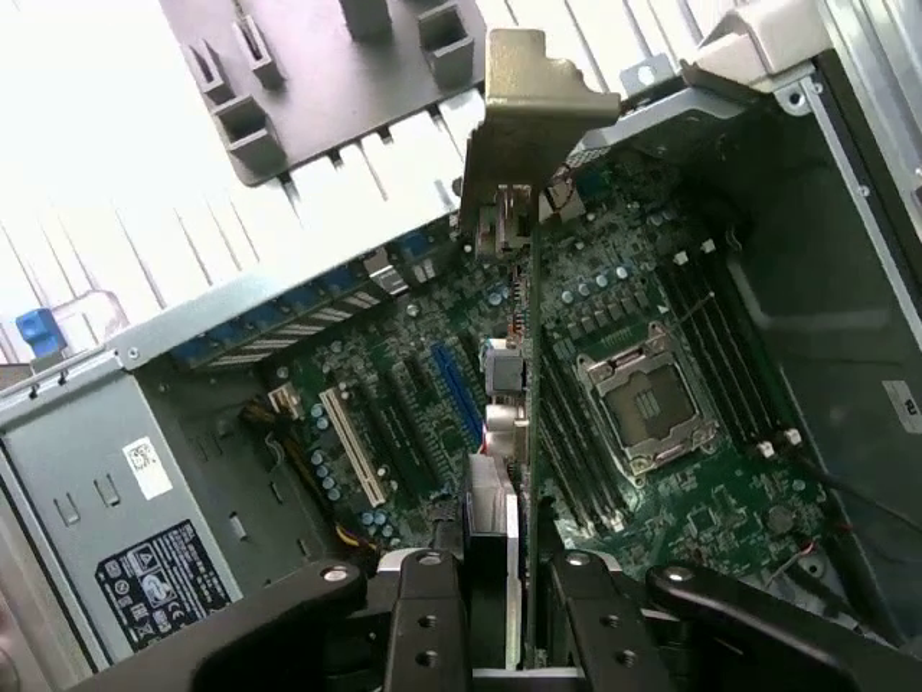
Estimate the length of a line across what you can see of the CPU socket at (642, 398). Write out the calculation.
Physical size ≈ 8.4 cm
Endpoints: (619, 353), (674, 459)
Size in pixels = √((674 - 619)² + (459 - 353)²) = 119 px
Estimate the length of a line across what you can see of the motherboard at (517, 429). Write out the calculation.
Physical size ≈ 32.4 cm
Endpoints: (323, 502), (758, 341)
Size in pixels = √((758 - 323)² + (502 - 341)²) = 464 px
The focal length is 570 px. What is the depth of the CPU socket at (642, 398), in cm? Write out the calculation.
Depth = focal length · physical size / size in pixels = 570 · 8.4 / 119 = 40.2 cm
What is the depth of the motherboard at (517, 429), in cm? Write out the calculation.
Depth = focal length · physical size / size in pixels = 570 · 32.4 / 464 = 39.8 cm
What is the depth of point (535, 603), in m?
0.116
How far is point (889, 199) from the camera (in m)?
0.248
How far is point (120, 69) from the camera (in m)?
0.412
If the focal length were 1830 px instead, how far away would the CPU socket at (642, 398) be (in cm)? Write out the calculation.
Depth = focal length · physical size / size in pixels = 1830 · 8.4 / 119 = 129.2 cm
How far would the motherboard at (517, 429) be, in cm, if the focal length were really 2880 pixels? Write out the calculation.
Depth = focal length · physical size / size in pixels = 2880 · 32.4 / 464 = 201.1 cm
